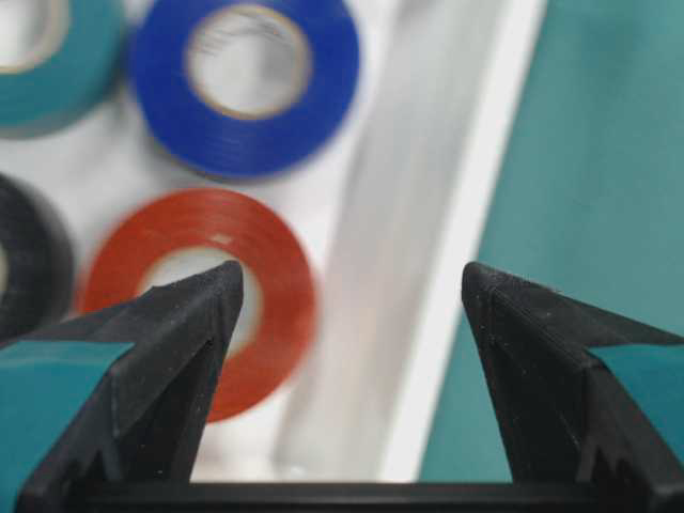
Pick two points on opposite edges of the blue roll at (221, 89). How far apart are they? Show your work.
Real span ~ 6.8 cm
Edge pixels: (136, 89), (354, 89)
Apparent span = 354 - 136 = 218 px
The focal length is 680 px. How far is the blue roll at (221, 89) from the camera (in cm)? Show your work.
Depth = focal length * real span / apparent span = 680 * 6.8 / 218 = 21.2 cm
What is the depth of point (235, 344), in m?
0.21
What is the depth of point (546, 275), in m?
0.23
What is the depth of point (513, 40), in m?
0.19
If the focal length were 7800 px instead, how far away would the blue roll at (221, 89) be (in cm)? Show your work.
Depth = focal length * real span / apparent span = 7800 * 6.8 / 218 = 243.3 cm
